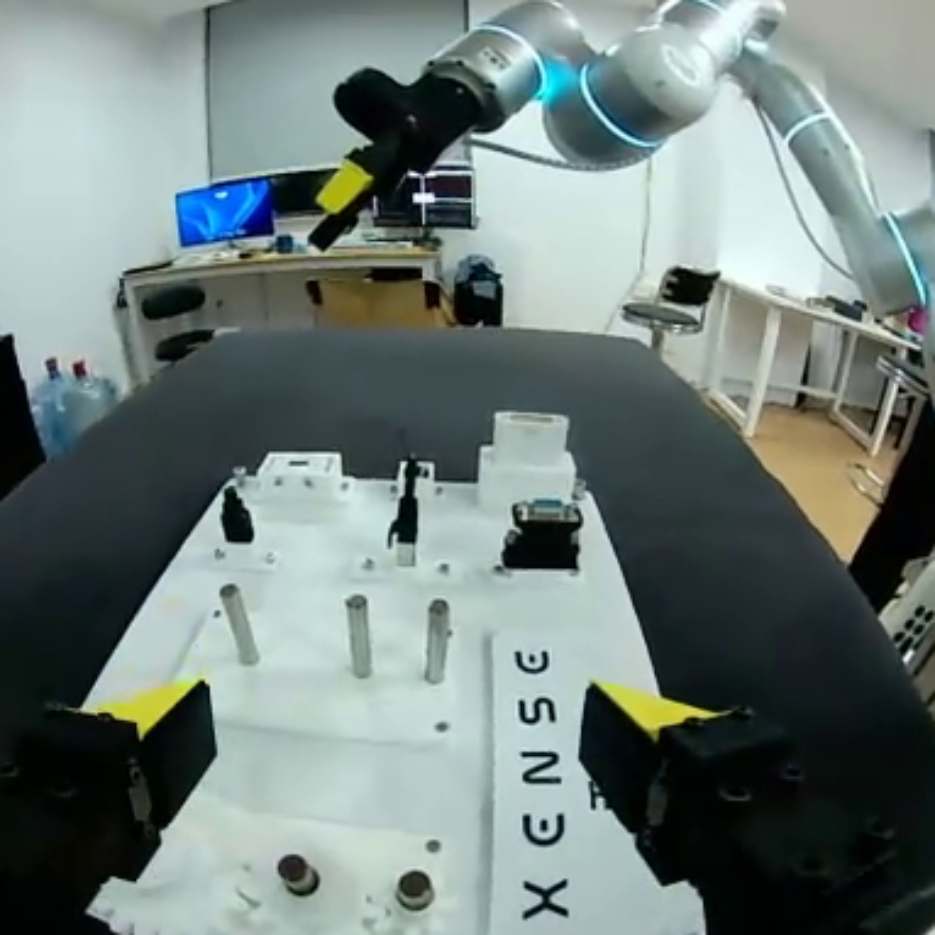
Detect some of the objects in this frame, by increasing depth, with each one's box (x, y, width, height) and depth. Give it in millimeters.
- metal peg: [344, 593, 30, 86], 187 mm
- metal peg: [220, 583, 41, 83], 194 mm
- water bottle: [29, 356, 39, 103], 1640 mm
- water bottle: [63, 359, 54, 85], 1676 mm
- black office chair: [620, 266, 100, 90], 1820 mm
- black office chair: [139, 286, 78, 78], 1999 mm
- white desk: [120, 247, 322, 136], 2316 mm
- computer monitor: [176, 178, 100, 71], 2619 mm

